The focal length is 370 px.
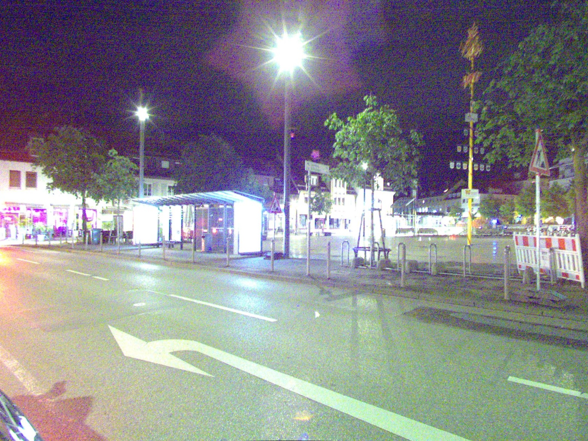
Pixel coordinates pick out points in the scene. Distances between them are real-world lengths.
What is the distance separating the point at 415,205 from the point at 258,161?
75.0ft

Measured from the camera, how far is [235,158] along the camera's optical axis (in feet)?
114

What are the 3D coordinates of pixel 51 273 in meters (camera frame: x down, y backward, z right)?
(1.52, -10.74, -7.13)

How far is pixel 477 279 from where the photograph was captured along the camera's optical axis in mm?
8827

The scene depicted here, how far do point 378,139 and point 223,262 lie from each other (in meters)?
6.93

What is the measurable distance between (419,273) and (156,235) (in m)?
15.5

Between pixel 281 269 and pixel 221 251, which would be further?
pixel 221 251

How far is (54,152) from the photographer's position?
1016 inches

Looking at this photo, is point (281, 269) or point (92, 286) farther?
point (281, 269)

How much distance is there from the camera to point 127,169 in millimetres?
24517

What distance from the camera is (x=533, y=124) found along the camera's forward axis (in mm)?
8232

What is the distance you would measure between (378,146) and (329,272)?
4565 millimetres

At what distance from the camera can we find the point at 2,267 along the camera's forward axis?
12.5 metres

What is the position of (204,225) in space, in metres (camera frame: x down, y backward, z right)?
(0.26, -18.11, -4.40)

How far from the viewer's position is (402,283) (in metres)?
8.54

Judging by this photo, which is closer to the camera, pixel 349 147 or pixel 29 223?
pixel 349 147

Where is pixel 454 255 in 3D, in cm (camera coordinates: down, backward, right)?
(143, -1548, 677)

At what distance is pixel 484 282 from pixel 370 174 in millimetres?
5710

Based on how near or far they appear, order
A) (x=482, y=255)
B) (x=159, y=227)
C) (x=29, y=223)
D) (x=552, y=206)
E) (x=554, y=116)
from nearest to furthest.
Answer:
(x=554, y=116)
(x=482, y=255)
(x=159, y=227)
(x=29, y=223)
(x=552, y=206)

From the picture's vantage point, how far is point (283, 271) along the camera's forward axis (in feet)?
35.1

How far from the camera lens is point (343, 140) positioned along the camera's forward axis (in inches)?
443

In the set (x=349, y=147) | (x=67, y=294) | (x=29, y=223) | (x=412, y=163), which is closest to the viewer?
(x=67, y=294)

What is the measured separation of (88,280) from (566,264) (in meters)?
11.4
